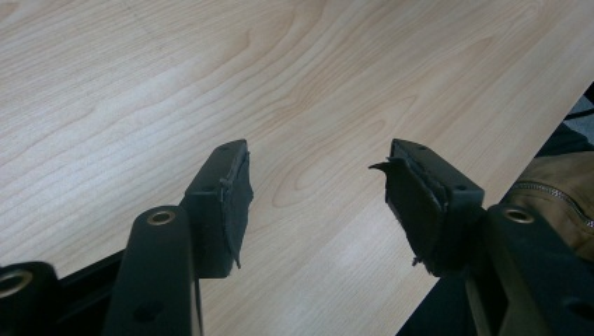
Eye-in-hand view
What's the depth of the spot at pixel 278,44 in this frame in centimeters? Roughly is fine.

26 cm

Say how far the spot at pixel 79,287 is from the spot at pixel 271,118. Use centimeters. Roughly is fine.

19 cm

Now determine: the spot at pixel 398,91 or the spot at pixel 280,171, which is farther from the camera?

The spot at pixel 398,91

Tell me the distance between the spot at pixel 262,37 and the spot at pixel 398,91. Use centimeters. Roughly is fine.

13 cm

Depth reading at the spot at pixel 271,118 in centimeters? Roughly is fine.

24 cm

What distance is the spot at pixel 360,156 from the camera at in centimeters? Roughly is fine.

26 cm

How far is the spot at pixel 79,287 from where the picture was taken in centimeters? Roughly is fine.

7 cm

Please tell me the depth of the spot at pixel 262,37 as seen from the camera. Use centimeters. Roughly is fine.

26 cm

